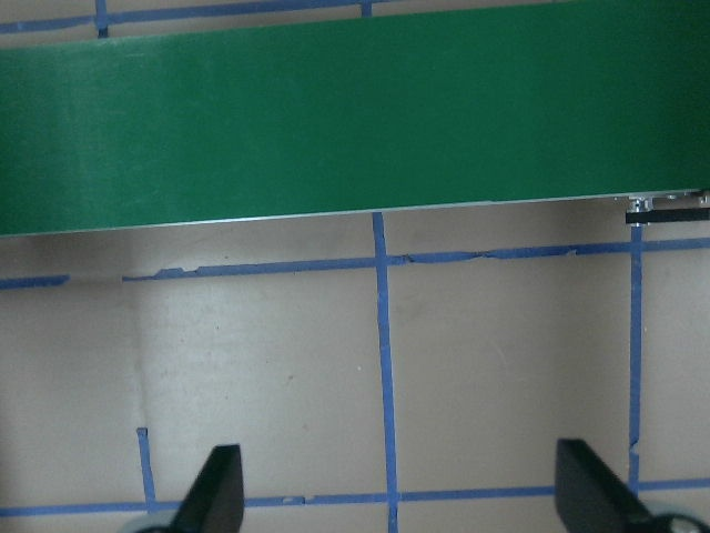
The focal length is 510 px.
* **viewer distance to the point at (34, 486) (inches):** 20.7
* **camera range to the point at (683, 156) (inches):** 15.8
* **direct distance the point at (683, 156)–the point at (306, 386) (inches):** 15.1
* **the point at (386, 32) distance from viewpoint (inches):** 15.6
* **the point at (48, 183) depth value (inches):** 16.4
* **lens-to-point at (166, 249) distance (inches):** 19.4
